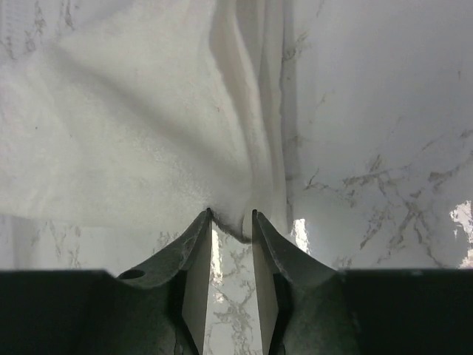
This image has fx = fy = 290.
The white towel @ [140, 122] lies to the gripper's left.
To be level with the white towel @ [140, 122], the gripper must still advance 4 inches.
